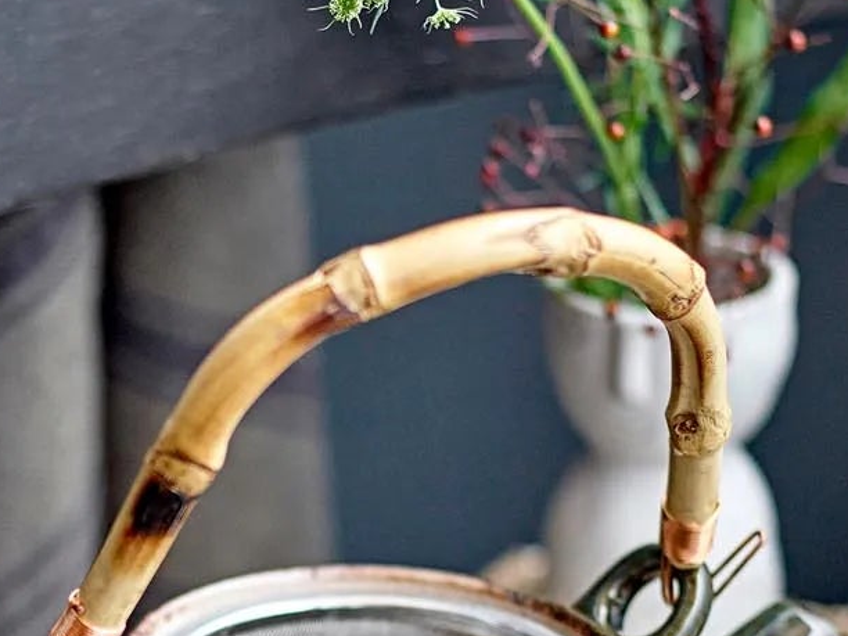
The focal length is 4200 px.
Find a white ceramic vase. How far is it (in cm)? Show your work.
Position in the image: (631, 435)
Edges: (631, 620), (766, 251)
Size in the image = sqrt((766 - 631)^2 + (620 - 251)^2) = 393 px
True size ≈ 9.1 cm
Depth = focal length * true size / size in the image = 4200 * 9.1 / 393 = 97.3 cm
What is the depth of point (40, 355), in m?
0.954
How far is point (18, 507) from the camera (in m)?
0.962
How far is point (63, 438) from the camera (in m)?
0.963
